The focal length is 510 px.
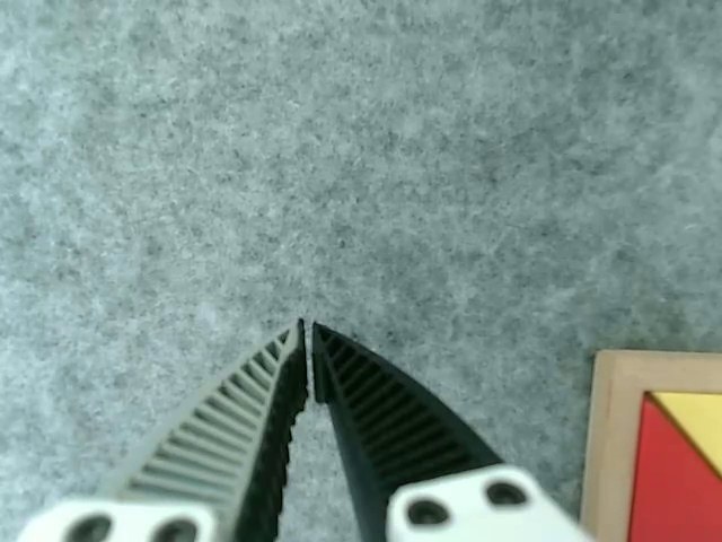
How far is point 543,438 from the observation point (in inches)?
6.04

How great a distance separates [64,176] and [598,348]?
160mm

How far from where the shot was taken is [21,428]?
15.0 cm

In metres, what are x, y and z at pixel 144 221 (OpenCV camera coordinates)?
(-0.060, -0.014, 0.144)

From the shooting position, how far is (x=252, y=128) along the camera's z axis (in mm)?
143

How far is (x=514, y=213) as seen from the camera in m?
0.147

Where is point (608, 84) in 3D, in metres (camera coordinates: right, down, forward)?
(0.071, -0.053, 0.145)

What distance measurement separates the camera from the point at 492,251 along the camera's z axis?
0.148 meters

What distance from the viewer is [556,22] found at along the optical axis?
14.3 centimetres

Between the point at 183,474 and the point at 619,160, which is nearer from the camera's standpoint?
the point at 183,474

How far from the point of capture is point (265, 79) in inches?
5.58

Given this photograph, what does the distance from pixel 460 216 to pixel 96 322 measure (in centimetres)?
10.9

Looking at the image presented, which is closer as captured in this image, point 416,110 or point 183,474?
point 183,474

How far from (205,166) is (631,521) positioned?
15.8 centimetres

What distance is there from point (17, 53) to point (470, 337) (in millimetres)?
150

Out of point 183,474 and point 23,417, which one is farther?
point 23,417

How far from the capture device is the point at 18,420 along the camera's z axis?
0.491 ft

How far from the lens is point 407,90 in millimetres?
143

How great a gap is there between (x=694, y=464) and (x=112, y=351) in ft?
0.557

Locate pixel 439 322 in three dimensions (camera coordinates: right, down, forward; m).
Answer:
(0.024, 0.015, 0.149)

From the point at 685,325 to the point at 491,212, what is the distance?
0.220 ft
